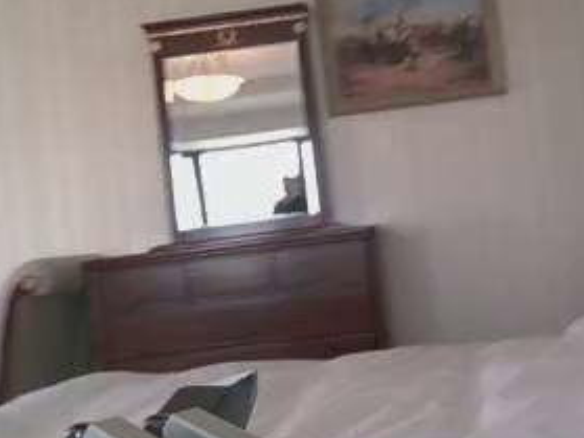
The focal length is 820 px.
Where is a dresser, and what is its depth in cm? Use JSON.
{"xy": [287, 294], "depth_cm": 313.8}
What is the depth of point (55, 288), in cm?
299.0
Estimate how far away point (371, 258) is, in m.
3.142
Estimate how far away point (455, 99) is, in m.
3.604
